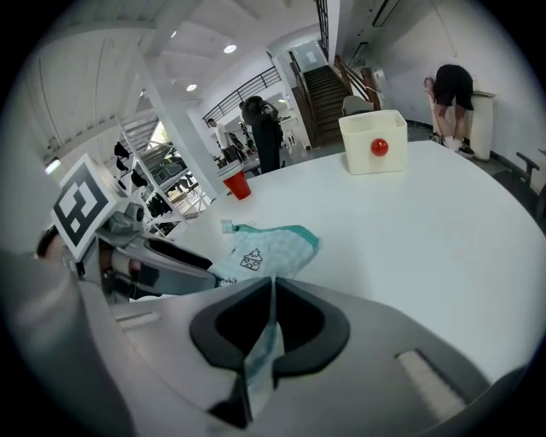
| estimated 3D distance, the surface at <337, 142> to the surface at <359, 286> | 301.7 centimeters |
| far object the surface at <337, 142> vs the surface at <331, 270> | The surface at <337, 142> |
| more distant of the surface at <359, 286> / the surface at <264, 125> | The surface at <264, 125> |
